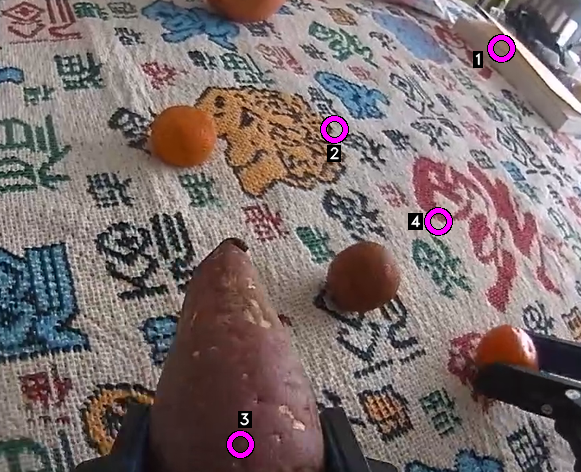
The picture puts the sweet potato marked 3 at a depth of 4 inches.
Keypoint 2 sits 13 inches from the camera.
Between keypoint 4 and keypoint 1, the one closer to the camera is keypoint 4.
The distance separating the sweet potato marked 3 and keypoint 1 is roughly 25 inches.
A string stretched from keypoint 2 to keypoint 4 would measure 4 inches.
